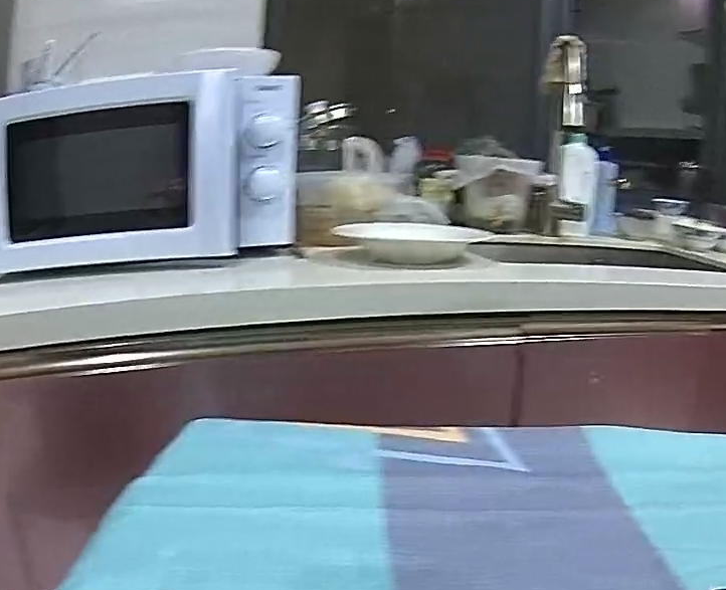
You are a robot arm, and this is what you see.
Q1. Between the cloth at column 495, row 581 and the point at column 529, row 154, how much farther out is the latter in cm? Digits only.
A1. 101.9

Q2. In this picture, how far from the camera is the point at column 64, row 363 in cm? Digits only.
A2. 60.8

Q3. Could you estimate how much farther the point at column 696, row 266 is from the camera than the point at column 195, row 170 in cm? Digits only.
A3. 36.3

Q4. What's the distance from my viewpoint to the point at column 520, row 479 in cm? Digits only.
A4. 40.5

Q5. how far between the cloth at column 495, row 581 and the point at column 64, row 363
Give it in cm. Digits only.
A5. 50.2

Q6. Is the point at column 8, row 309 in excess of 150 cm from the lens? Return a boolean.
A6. false

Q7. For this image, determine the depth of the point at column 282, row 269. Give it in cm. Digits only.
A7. 74.3

